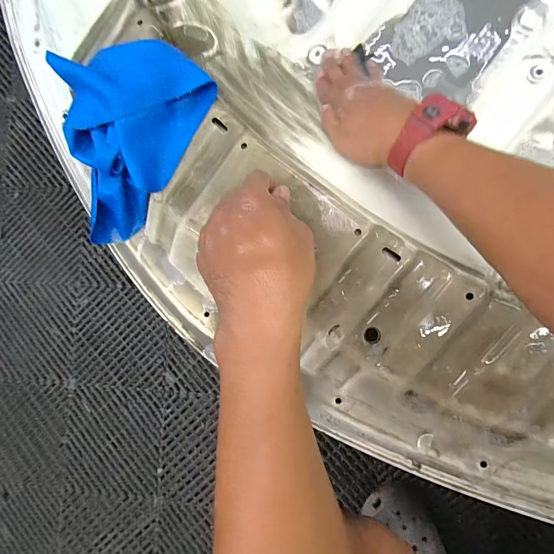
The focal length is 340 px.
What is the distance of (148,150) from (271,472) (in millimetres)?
325

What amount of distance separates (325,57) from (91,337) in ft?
2.101

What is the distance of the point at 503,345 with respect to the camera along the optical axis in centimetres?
31.4

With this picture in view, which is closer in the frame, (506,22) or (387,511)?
(506,22)

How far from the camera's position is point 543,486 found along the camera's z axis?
33.0 cm

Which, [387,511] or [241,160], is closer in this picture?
[241,160]

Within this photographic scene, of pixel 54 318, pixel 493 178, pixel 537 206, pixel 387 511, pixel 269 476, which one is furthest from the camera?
pixel 54 318

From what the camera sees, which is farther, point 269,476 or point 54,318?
point 54,318

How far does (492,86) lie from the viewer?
1.351 ft

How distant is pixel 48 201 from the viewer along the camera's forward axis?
72.8 centimetres

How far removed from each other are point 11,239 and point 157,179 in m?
0.559

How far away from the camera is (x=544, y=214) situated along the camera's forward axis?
0.222 m

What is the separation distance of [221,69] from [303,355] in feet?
1.140

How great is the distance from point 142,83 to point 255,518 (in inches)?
15.68

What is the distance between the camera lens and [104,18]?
1.330 ft

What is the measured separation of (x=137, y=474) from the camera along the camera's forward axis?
65.0 cm

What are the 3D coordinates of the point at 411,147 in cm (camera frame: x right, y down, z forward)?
(12.5, -12.0, 31.6)

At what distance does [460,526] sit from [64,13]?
99.1 centimetres

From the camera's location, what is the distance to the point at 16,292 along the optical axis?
0.722 meters

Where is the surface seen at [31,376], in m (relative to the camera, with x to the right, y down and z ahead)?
(-0.507, 0.205, 0.704)

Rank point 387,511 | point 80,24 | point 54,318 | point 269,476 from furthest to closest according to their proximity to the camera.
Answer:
point 54,318 > point 387,511 > point 80,24 > point 269,476

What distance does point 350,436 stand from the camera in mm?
371

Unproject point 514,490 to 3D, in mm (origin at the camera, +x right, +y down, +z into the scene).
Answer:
(234, 211, 337)
